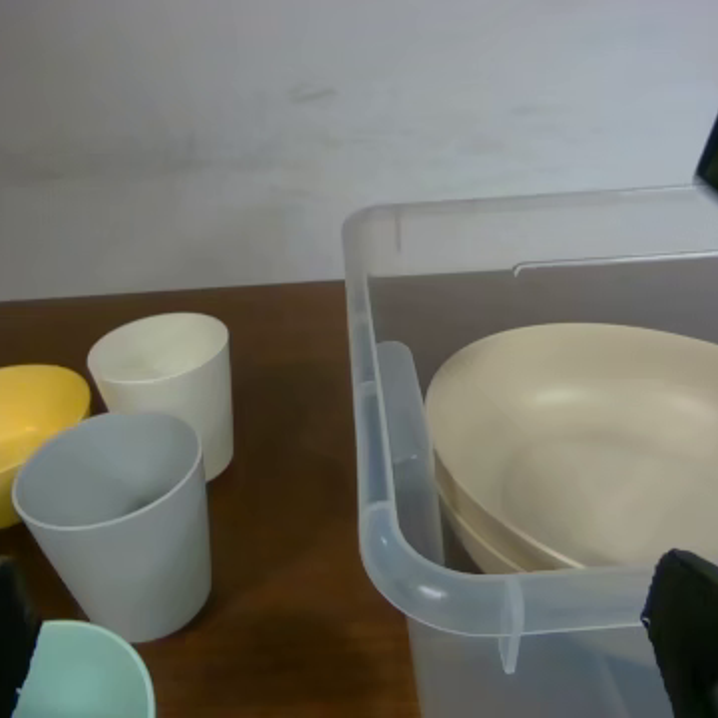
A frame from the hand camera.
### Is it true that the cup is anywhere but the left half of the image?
No

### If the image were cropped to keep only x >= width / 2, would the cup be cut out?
Yes

